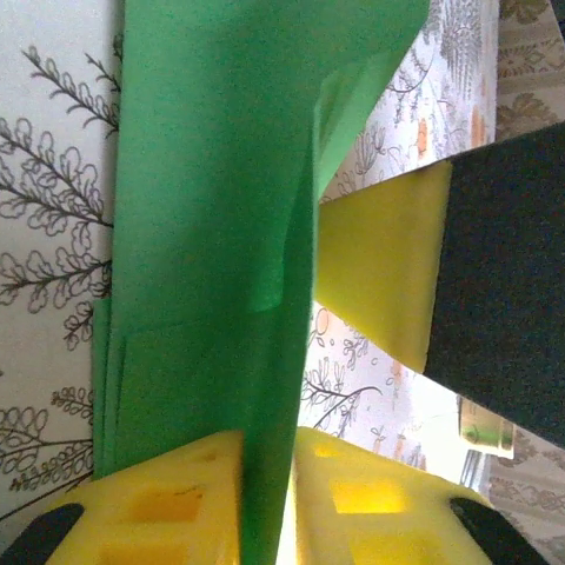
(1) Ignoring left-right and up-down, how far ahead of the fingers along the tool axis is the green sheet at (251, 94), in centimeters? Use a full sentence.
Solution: The along-axis distance from the fingertips to the green sheet at (251, 94) works out to 3.4 cm.
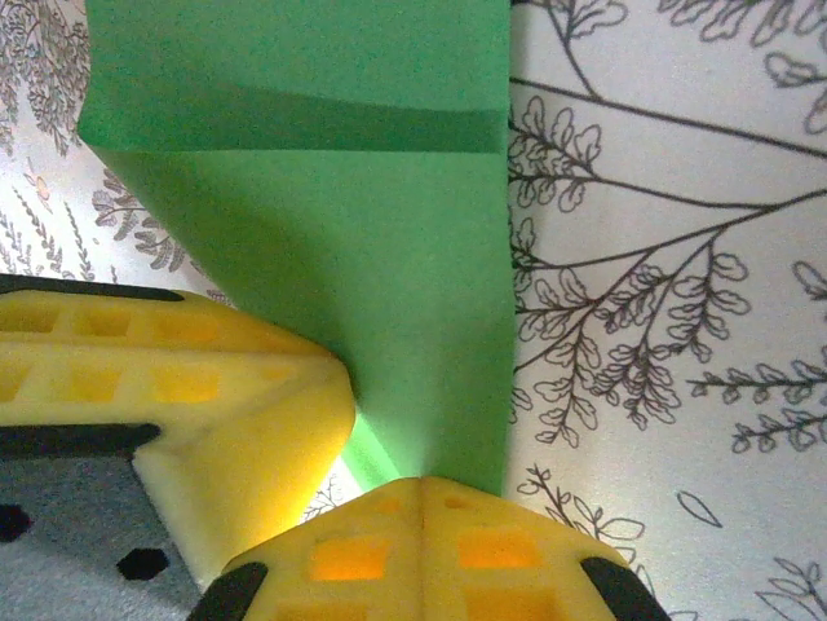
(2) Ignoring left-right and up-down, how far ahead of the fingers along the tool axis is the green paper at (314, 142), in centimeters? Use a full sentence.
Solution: The along-axis distance from the fingertips to the green paper at (314, 142) works out to 1.5 cm.
